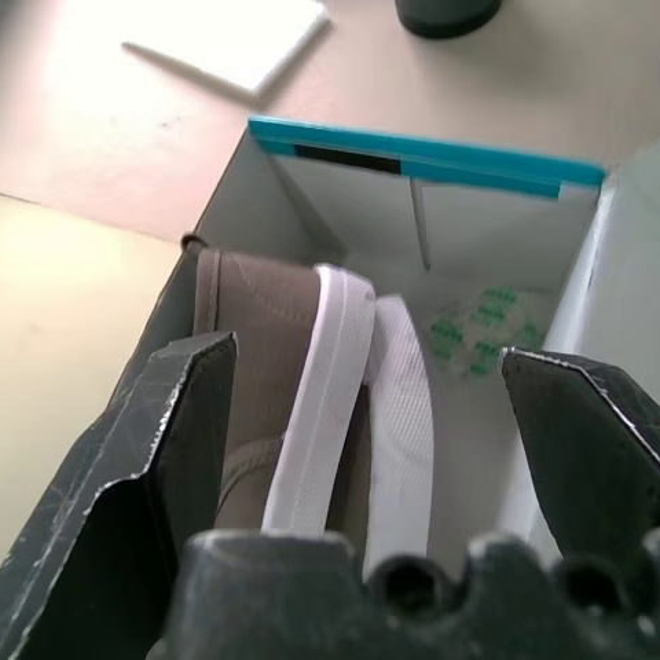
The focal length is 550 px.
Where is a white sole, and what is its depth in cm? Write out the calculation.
Location: (297, 505)
Endpoints: (296, 397), (353, 409)
Apparent span = sqrt((353 - 296)**2 + (409 - 397)**2) = 58 px
Actual span ~ 1.9 cm
Depth = focal length * actual span / apparent span = 550 * 1.9 / 58 = 18.0 cm
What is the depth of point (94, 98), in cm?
38.5
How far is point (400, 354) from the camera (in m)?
0.179
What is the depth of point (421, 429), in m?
0.168
